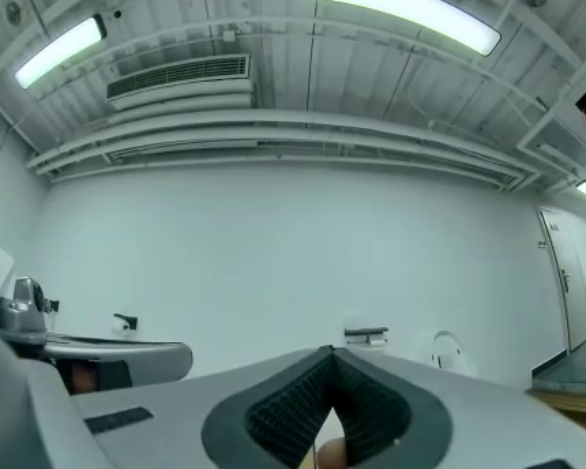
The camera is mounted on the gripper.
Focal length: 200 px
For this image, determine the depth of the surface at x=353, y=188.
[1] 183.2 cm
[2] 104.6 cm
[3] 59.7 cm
1
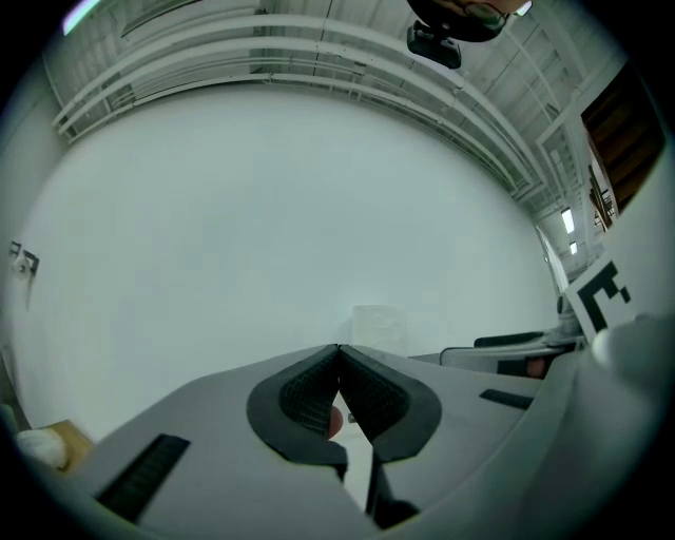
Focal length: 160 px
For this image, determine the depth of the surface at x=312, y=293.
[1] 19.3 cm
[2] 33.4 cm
2
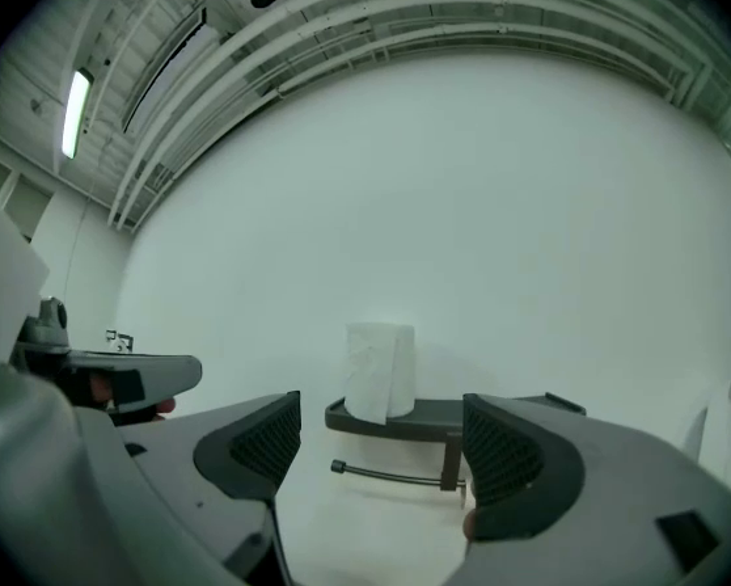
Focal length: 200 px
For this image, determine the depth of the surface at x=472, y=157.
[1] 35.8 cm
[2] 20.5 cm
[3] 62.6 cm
1
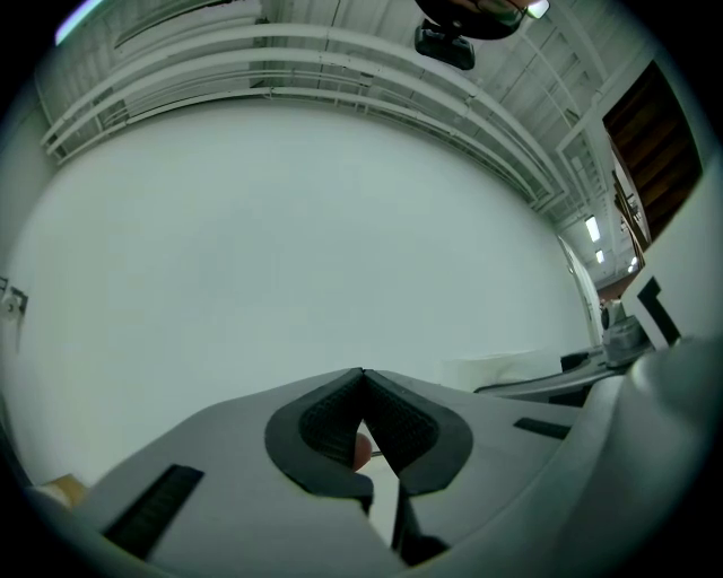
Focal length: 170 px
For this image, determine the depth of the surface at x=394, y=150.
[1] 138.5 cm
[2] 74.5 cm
2
